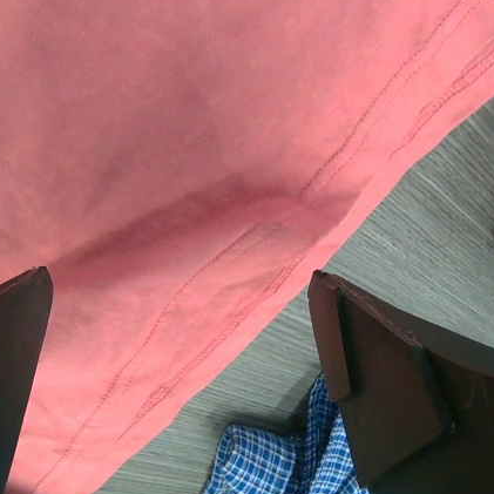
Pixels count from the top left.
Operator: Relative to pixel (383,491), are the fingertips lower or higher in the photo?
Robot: higher
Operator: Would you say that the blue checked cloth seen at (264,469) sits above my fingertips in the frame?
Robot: no
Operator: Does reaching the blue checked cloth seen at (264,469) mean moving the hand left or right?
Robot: right
